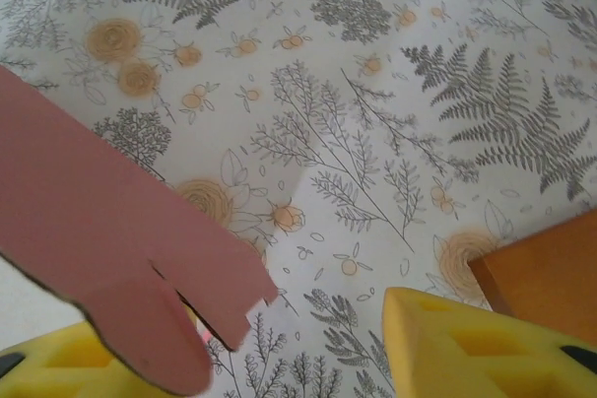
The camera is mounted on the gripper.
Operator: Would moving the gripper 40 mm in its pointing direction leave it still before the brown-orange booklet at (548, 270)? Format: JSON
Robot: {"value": true}
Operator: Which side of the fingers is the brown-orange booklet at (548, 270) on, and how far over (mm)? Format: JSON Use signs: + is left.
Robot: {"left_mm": -151}
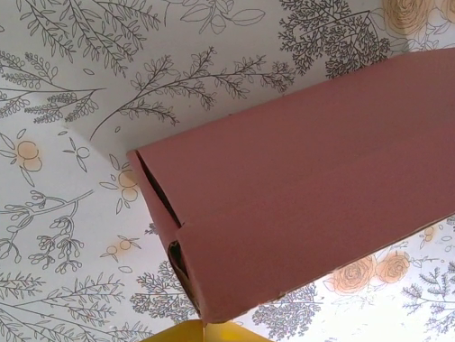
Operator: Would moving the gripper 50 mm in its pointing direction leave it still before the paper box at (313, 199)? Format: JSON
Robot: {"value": false}
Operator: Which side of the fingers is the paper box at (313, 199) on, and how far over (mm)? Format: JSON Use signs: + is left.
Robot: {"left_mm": -33}
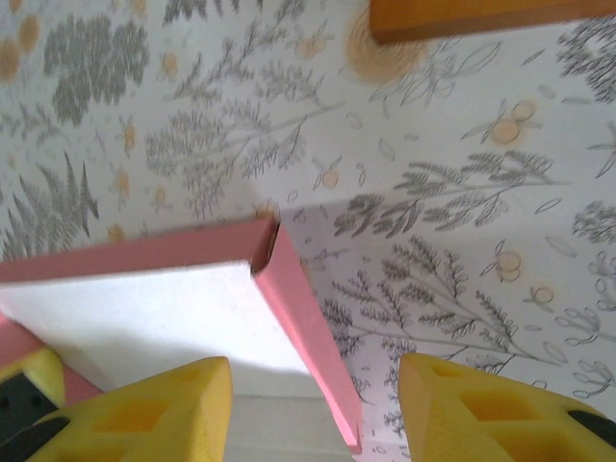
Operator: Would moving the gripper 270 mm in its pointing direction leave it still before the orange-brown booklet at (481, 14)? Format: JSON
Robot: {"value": false}
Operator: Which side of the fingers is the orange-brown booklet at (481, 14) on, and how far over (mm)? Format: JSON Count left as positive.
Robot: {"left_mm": -73}
